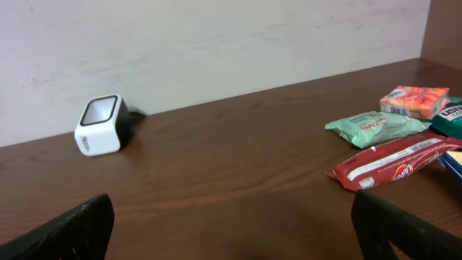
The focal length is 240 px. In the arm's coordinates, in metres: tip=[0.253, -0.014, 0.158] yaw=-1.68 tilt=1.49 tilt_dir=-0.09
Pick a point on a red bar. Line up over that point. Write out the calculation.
Red bar: at (395, 160)
Spot straight below the gripper: below the image
Error right in the image ≈ 0.186 m
Error up in the image ≈ 0.176 m
Image right, in the arm's axes = (cos(yaw), sin(yaw)) = (cos(-1.68), sin(-1.68)) = (-0.109, -0.994)
Image up, in the arm's axes = (-sin(yaw), cos(yaw)) = (0.994, -0.109)
Move = error right × image right + error up × image up = 0.186 × (-0.109, -0.994) + 0.176 × (0.994, -0.109) = (0.155, -0.204) m
Goal = tip + move = (0.253, -0.014) + (0.155, -0.204) = (0.408, -0.218) m
Distance to move = √(0.155² + (-0.204)²) = 0.256 m
Already lined up (within 0.02 m)? 0.256 ≥ 0.02, so no
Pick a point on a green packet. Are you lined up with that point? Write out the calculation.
Green packet: at (375, 124)
Spot straight below the gripper: below the image
Error right in the image ≈ 0.194 m
Error up in the image ≈ 0.247 m
Image right, in the arm's axes = (cos(yaw), sin(yaw)) = (cos(-1.68), sin(-1.68)) = (-0.109, -0.994)
Image up, in the arm's axes = (-sin(yaw), cos(yaw)) = (0.994, -0.109)
Move = error right × image right + error up × image up = 0.194 × (-0.109, -0.994) + 0.247 × (0.994, -0.109) = (0.224, -0.220) m
Goal = tip + move = (0.253, -0.014) + (0.224, -0.220) = (0.477, -0.234) m
Distance to move = √(0.224² + (-0.220)²) = 0.314 m
Lined up (within 0.02 m)? 0.314 ≥ 0.02, so no
